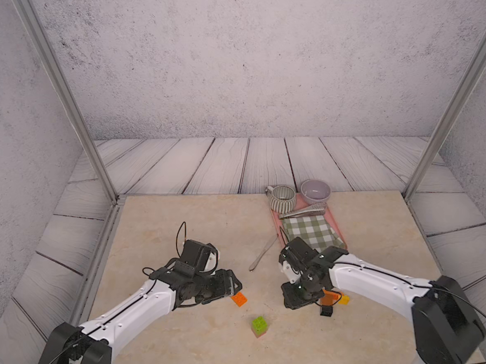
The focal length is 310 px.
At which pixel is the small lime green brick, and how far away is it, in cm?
(259, 325), 84.5 cm
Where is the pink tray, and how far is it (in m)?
(301, 206), 1.186 m
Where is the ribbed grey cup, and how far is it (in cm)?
(282, 198), 112.9 cm
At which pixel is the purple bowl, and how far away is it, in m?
(314, 191), 1.205 m
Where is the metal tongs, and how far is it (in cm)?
(311, 210), 113.0 cm
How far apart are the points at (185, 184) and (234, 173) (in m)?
0.20
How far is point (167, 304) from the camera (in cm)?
59.3
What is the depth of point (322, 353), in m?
0.85
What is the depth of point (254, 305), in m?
0.94
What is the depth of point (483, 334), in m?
0.49
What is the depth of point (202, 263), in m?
0.71
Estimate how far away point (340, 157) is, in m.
1.15
